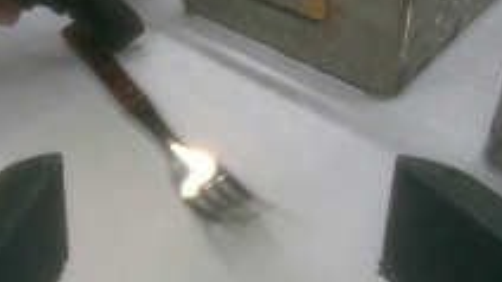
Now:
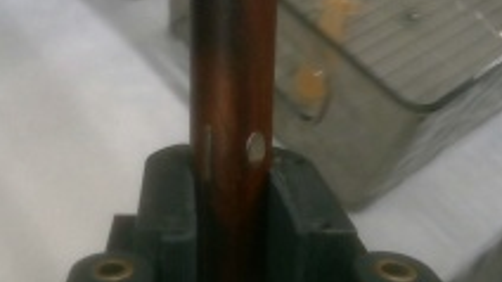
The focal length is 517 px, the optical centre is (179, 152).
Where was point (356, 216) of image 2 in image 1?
[394, 104]
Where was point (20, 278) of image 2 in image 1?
[99, 221]
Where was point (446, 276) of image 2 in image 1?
[499, 124]
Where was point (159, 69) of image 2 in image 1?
[185, 41]
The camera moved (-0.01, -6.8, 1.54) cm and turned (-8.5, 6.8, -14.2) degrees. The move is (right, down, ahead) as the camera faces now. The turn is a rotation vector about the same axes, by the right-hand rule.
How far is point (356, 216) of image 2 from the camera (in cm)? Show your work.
Same point in image 1: (394, 104)
Lens distortion: small
With the camera's turn undone = (394, 104) rotated by (8.5, -6.8, 14.2) degrees = (343, 76)
Disparity in y = 76 - 216 = -140 px
Pixels from centre = 76 - 152 = -76 px
Depth = (focal length * move down - pixels from centre * move ahead) / disparity = (517 * (-6.8) - (-76) * 1.54) / (-140) = (-3515.6 - (-117.04)) / (-140) = -3398.56 / (-140) = 24.3 cm
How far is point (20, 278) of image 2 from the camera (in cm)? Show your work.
Same point in image 1: (99, 221)
Lens distortion: small
With the camera's turn undone = (99, 221) rotated by (8.5, -6.8, 14.2) degrees = (30, 116)
Disparity in y = 116 - 278 = -162 px
Pixels from centre = 116 - 152 = -36 px
Depth = (focal length * move down - pixels from centre * move ahead) / disparity = (517 * (-6.8) - (-36) * 1.54) / (-162) = (-3515.6 - (-55.44)) / (-162) = -3460.16 / (-162) = 21.4 cm
